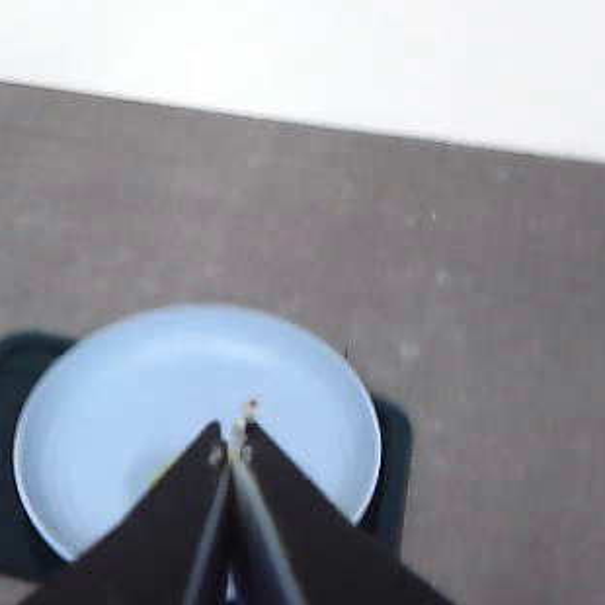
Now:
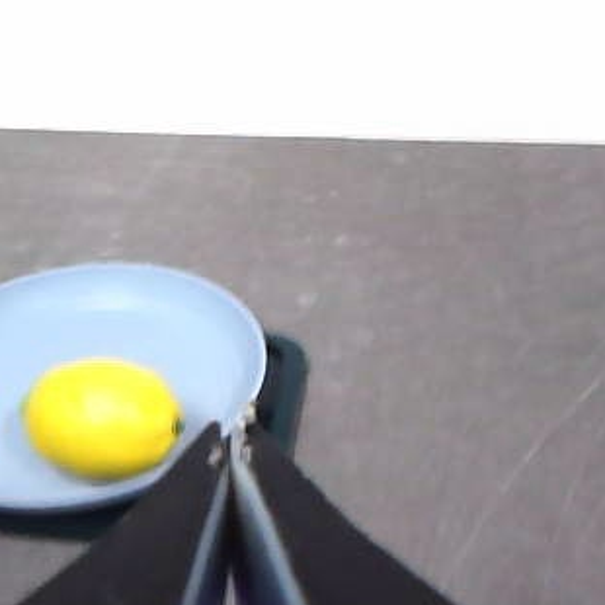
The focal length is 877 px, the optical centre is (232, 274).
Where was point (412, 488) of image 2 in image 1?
[515, 594]
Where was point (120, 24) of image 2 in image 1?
[226, 5]
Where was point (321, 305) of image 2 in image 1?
[422, 360]
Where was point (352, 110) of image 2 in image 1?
[456, 113]
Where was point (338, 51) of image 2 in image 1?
[451, 55]
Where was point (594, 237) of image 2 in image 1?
out of view
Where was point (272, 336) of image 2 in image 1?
[379, 403]
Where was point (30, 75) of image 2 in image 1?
[127, 45]
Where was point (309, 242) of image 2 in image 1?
[410, 277]
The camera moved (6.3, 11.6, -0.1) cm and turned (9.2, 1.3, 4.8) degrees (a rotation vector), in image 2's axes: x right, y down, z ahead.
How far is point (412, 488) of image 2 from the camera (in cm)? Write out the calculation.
Same point in image 1: (515, 594)
Lens distortion: small
Corrected for the turn = (515, 594) rotated by (-9.2, -1.3, -4.8) degrees = (547, 735)
Parallax in y = 735 − 488 = 247 px
Pixels from centre = 735 − 274 = 461 px
Depth = (focal length × move down − pixels from centre × move ahead) / parallax = (877 × 11.6 − 461 × (-0.1)) / 247 = (10173.2 − (-46.1)) / 247 = 10219.3 / 247 = 41.4 cm
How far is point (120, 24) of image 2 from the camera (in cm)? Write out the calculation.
Same point in image 1: (226, 5)
Lens distortion: small
Corrected for the turn = (226, 5) rotated by (-9.2, -1.3, -4.8) degrees = (191, 155)
Parallax in y = 155 − 24 = 131 px
Pixels from centre = 155 − 274 = -119 px
Depth = (focal length × move down − pixels from centre × move ahead) / parallax = (877 × 11.6 − (-119) × (-0.1)) / 131 = (10173.2 − 11.9) / 131 = 10161.3 / 131 = 77.6 cm
